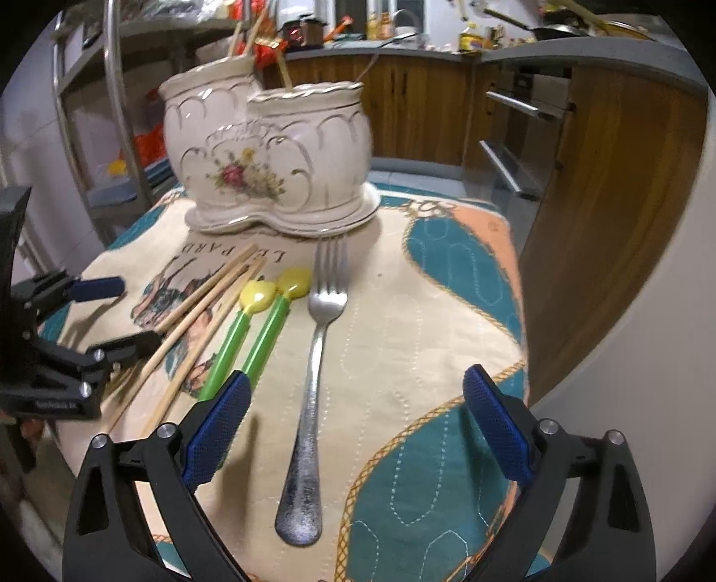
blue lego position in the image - blue lego not visible
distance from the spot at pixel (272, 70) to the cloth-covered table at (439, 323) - 1772 millimetres
